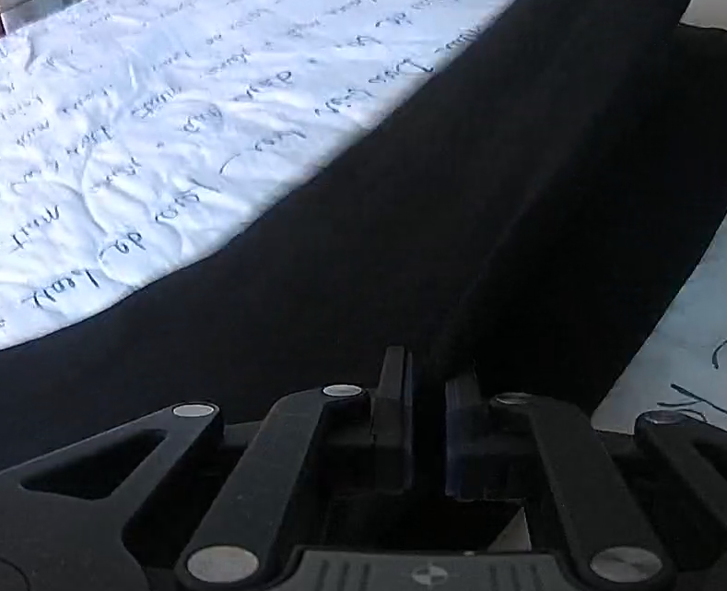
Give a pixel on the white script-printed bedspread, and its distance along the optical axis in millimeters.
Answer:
[87,158], 414 millimeters

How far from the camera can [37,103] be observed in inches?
19.92

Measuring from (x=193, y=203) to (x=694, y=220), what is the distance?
0.799ft

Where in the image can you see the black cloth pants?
(510, 195)

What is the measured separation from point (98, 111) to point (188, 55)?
9.2cm

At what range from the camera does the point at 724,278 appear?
0.243 meters

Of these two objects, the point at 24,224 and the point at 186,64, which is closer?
the point at 24,224

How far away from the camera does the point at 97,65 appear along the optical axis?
0.539 metres

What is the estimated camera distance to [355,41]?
0.470 meters

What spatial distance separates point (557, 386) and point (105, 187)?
283 millimetres

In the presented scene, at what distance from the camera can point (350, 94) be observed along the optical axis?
410mm

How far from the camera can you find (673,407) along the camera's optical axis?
0.206 meters

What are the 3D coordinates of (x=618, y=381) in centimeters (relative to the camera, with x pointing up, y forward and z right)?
(-3.0, 22.0, 8.4)

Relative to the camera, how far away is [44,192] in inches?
15.35

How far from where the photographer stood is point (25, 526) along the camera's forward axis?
2.68 inches

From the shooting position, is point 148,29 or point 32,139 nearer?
point 32,139

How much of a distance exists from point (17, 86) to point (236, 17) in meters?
0.210

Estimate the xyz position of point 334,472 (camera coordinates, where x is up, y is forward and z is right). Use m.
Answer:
(-0.026, 0.101, -0.004)

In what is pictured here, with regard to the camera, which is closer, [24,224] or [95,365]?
[95,365]
